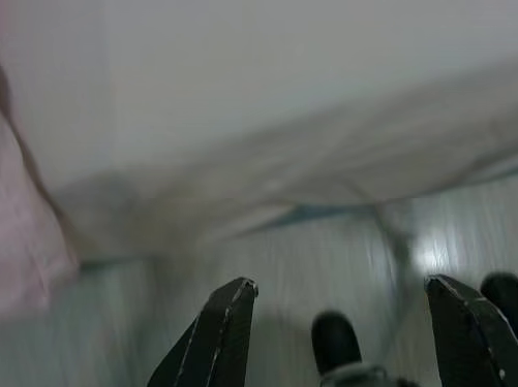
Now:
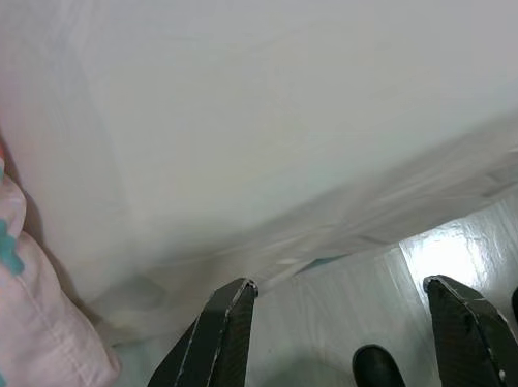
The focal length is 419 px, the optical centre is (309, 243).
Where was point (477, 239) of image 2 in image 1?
[454, 222]
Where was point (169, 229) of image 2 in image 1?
[152, 123]
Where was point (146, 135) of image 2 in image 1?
[141, 17]
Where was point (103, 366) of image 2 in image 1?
[60, 255]
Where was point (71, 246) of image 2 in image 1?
[41, 126]
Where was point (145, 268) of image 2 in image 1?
[120, 162]
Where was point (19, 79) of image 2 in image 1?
out of view
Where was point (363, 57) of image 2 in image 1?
out of view
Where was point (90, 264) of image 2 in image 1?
[60, 149]
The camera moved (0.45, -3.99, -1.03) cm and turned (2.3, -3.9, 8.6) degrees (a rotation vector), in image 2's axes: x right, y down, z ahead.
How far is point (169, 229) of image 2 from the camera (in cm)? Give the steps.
Same point in image 1: (152, 123)
Lens distortion: small
With the camera's turn undone = (152, 123) rotated by (-2.3, 3.9, -8.6) degrees = (171, 165)
Shift in y = 165 - 229 = -64 px
Pixels from centre = 165 - 243 = -78 px
Depth = (focal length · move down - pixels from centre · move ahead) / shift = (419 · (-3.99) - (-78) · (-1.03)) / (-64) = (-1671.81 - 80.34) / (-64) = -1752.15 / (-64) = 27.4 cm
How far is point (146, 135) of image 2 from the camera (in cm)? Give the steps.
Same point in image 1: (141, 17)
Lens distortion: small
With the camera's turn undone = (141, 17) rotated by (-2.3, 3.9, -8.6) degrees = (147, 68)
Shift in y = 68 - 135 = -67 px
Pixels from centre = 68 - 243 = -175 px
Depth = (focal length · move down - pixels from centre · move ahead) / shift = (419 · (-3.99) - (-175) · (-1.03)) / (-67) = (-1671.81 - 180.25) / (-67) = -1852.06 / (-67) = 27.6 cm
